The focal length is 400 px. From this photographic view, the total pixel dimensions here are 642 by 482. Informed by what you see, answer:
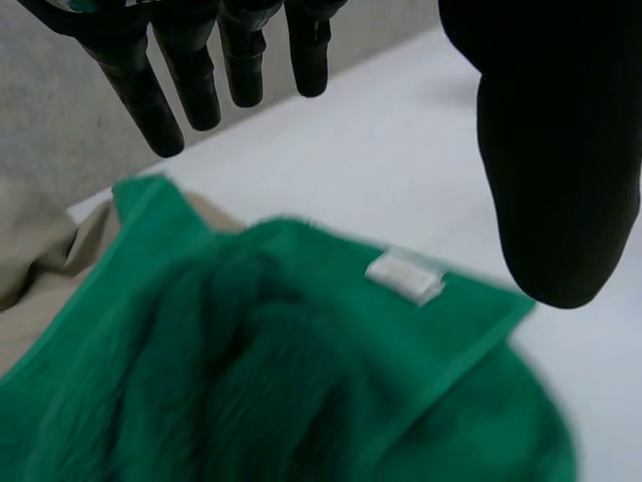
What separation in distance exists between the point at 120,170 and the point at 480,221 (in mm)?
570

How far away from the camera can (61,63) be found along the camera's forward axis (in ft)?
1.84

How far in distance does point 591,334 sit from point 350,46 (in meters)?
0.72

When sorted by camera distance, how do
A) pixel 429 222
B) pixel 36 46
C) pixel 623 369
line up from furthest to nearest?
pixel 36 46 > pixel 429 222 > pixel 623 369

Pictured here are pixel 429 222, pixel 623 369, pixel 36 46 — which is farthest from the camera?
pixel 36 46

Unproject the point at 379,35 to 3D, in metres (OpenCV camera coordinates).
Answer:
(0.122, -0.440, 0.826)

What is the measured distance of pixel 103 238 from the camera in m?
0.36

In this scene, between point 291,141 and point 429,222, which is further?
point 291,141

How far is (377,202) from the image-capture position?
0.43m

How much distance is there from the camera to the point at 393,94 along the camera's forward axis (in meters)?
0.64

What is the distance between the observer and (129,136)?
642mm

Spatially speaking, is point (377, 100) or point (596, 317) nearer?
point (596, 317)

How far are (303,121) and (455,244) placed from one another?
0.39 m

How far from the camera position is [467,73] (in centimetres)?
63.8

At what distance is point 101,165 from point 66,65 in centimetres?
14.8

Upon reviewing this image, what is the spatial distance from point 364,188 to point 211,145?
34.6 centimetres

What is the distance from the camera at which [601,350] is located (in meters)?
0.26

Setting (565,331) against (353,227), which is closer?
(565,331)

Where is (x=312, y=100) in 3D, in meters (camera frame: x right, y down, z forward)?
(-0.017, -0.263, 0.720)

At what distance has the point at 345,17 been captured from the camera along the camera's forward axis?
770 millimetres

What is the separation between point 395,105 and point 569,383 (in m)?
0.47

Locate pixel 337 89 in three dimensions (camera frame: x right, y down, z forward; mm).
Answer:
(29, -288, 732)

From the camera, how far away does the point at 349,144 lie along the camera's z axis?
0.55 m
